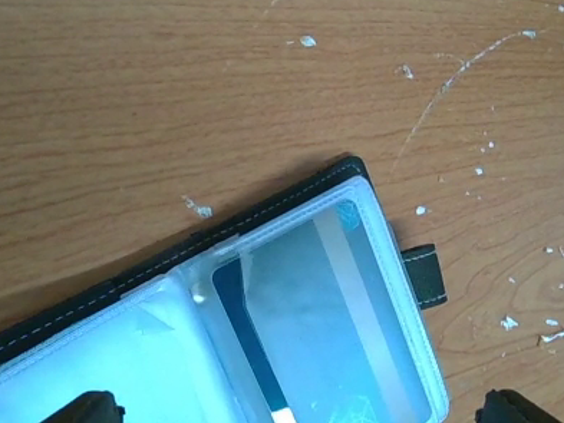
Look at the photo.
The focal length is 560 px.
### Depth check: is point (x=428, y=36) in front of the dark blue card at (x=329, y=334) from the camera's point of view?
nope

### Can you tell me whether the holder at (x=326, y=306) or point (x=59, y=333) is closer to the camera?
point (x=59, y=333)

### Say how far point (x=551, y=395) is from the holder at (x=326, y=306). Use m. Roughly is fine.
0.16m

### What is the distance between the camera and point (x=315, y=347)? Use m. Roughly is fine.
It's 0.17m away.

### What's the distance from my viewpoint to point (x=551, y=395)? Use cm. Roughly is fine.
About 27cm from the camera.

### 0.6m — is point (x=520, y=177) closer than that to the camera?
yep

